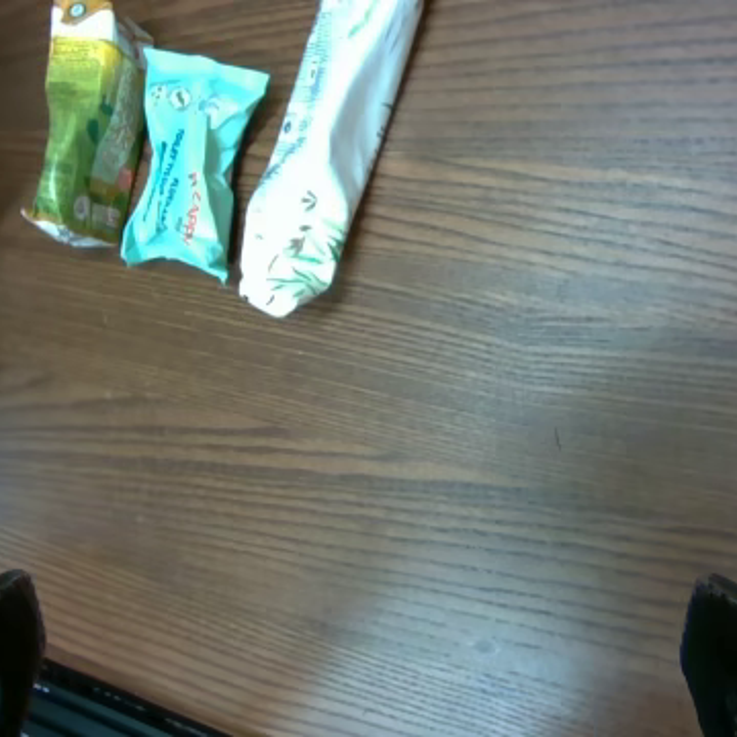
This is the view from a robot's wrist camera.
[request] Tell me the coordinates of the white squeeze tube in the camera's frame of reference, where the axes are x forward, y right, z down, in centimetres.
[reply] (32.9, 0.1, -16.3)
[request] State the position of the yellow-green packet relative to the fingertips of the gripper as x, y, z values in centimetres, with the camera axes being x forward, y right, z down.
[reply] (26.8, -14.2, -21.3)
